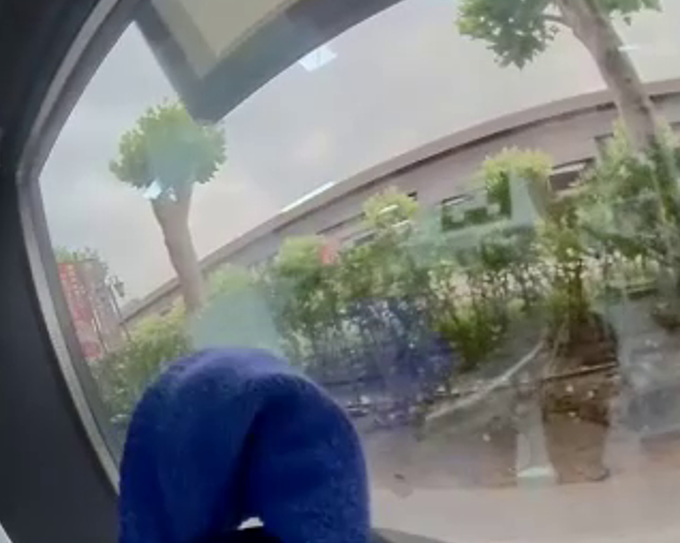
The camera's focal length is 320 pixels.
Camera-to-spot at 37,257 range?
26.6 centimeters
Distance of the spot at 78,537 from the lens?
19.2 centimeters
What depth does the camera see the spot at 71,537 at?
18.7 centimeters
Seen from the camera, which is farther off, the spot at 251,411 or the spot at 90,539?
the spot at 90,539
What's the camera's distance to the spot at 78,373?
26.2 centimeters
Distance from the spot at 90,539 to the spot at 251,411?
34.6 centimeters
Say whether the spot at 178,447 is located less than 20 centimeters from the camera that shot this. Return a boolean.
true
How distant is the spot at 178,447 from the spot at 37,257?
33.9 centimeters
